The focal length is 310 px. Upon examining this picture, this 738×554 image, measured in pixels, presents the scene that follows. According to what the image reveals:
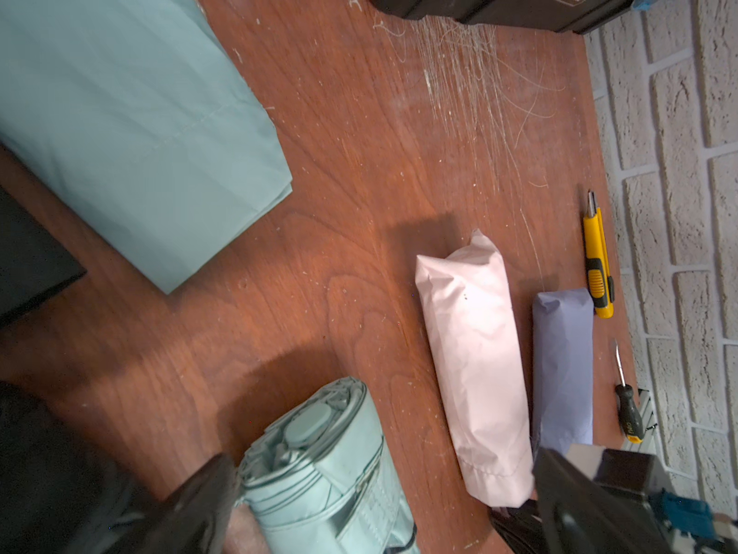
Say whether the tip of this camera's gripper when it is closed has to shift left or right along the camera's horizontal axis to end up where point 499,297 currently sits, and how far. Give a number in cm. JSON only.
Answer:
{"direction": "right", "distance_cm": 8.0}

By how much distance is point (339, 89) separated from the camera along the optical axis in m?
0.189

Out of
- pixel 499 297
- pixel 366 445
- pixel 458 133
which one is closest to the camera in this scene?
pixel 366 445

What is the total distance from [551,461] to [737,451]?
683mm

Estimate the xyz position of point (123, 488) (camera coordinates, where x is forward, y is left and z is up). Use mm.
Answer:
(107, 82, -66)

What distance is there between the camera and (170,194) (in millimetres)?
125

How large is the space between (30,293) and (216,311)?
0.198 ft

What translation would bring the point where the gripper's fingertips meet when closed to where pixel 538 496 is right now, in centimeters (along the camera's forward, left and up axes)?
(-0.5, -4.5, -0.9)

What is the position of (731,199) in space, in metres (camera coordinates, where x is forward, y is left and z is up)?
(0.373, -0.467, 0.093)

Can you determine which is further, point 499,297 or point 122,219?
point 499,297

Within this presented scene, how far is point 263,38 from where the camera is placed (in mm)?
166

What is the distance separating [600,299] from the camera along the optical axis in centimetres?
38.1

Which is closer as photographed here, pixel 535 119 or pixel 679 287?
pixel 535 119

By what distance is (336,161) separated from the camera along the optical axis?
186 millimetres

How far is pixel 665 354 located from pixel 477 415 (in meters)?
0.507

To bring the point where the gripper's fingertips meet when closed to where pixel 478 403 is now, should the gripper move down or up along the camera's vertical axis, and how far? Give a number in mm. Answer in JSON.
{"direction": "down", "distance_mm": 27}

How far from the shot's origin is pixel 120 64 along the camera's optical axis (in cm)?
12.0

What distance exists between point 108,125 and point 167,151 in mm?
18

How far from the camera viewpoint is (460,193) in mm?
247

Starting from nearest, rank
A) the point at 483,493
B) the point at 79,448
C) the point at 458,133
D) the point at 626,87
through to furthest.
the point at 79,448
the point at 483,493
the point at 458,133
the point at 626,87

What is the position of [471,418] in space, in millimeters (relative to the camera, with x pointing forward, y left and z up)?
(203, -70, -89)

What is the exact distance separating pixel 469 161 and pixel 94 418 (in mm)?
269

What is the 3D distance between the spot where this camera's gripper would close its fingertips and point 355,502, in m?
0.061

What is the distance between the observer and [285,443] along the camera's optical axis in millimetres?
138

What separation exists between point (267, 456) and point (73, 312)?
0.091 meters

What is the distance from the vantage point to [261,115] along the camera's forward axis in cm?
15.2

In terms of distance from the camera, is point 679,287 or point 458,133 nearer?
point 458,133
